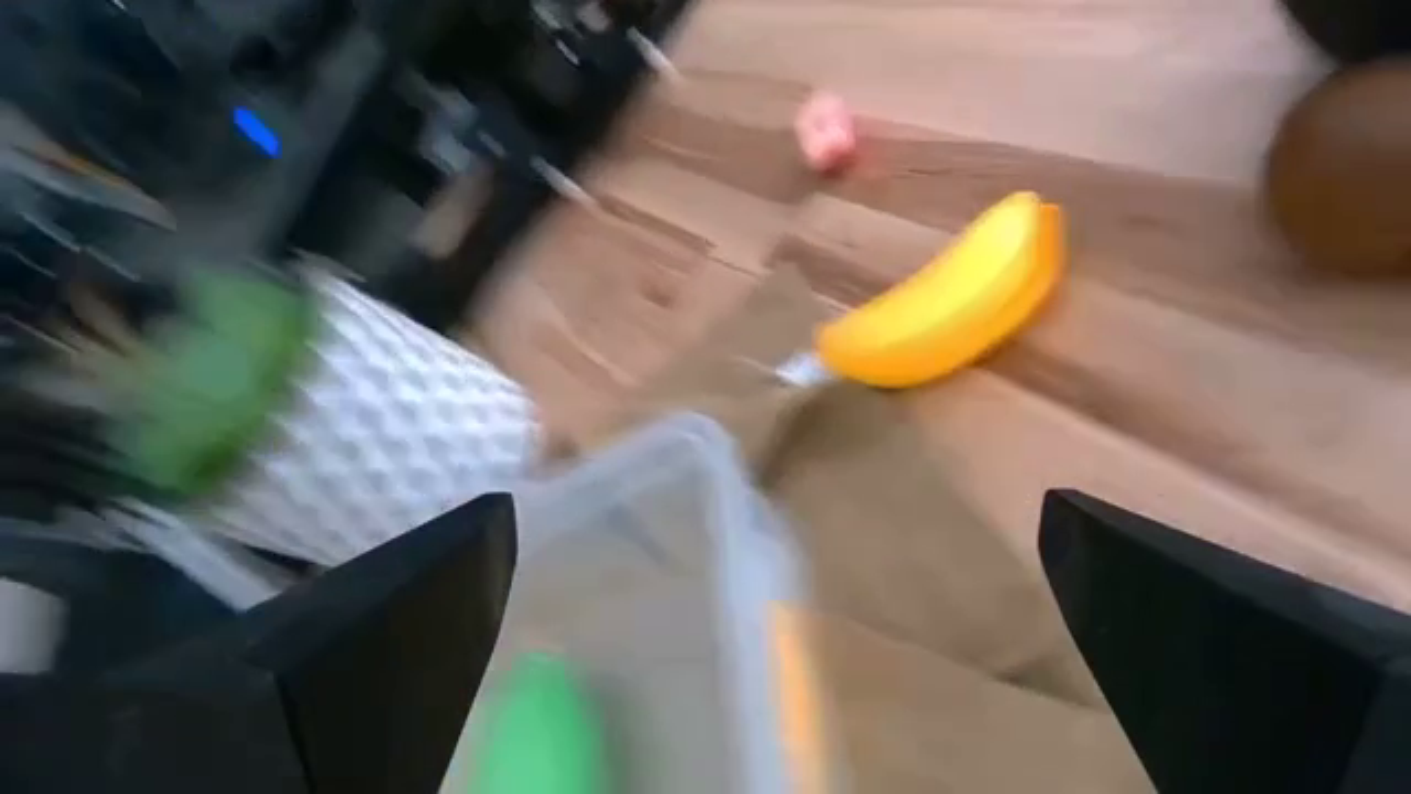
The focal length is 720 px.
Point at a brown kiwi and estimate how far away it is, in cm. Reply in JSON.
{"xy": [1339, 155], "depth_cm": 17.2}
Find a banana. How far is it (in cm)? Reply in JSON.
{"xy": [933, 323], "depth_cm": 24.0}
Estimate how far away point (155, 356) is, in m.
0.307
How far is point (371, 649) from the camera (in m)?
0.070
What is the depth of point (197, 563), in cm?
42.8
